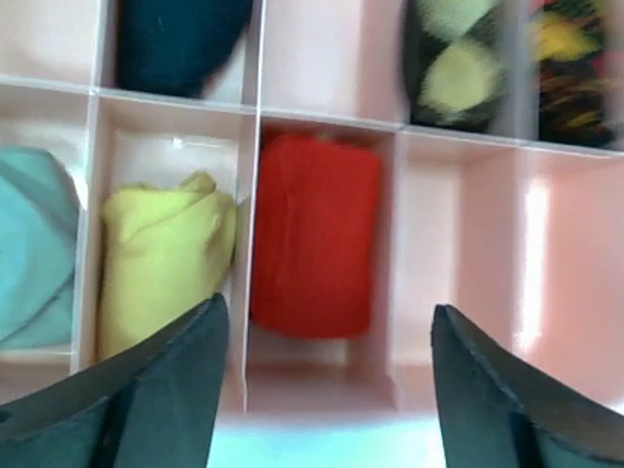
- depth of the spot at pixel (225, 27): 259mm.
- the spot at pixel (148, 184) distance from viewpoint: 281mm.
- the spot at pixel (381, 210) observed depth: 247mm.
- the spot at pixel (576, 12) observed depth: 267mm.
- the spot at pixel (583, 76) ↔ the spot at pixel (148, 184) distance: 205mm.
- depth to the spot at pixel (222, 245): 246mm.
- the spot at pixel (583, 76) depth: 260mm.
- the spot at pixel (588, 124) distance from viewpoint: 267mm.
